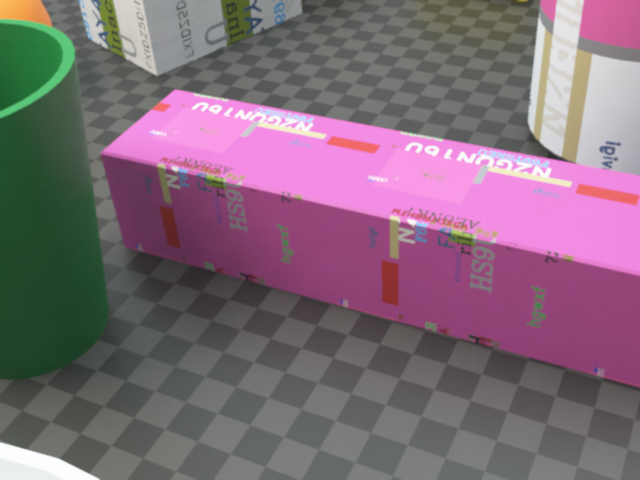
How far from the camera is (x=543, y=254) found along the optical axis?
0.221m

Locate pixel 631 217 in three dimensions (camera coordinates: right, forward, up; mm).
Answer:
(85, 230, 6)

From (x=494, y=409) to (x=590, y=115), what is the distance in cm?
12.3

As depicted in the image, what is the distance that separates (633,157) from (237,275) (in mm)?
148

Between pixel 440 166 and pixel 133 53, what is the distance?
0.210 m

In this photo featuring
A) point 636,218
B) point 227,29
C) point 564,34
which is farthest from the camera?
point 227,29

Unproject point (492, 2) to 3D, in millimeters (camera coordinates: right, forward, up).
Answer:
(91, 445, 126)

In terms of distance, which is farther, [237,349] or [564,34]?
[564,34]

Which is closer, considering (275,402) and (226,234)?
(275,402)

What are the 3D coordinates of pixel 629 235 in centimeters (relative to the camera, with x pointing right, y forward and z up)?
(8.2, 22.4, 0.1)

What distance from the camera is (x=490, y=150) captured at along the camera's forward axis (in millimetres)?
260

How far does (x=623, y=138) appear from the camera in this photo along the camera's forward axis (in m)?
0.299

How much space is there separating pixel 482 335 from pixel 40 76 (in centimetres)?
14.9

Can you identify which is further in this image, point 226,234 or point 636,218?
point 226,234

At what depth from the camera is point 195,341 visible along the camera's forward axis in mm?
260

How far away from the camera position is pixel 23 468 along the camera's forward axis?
0.162 metres

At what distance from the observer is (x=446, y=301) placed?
0.246m

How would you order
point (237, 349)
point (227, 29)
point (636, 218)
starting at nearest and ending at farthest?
point (636, 218)
point (237, 349)
point (227, 29)

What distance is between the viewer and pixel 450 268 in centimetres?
23.8

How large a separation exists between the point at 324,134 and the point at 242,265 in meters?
0.050

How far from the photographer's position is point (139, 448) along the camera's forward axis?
0.750 feet

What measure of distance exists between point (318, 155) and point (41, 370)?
106mm

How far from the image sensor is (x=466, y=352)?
24.9 centimetres
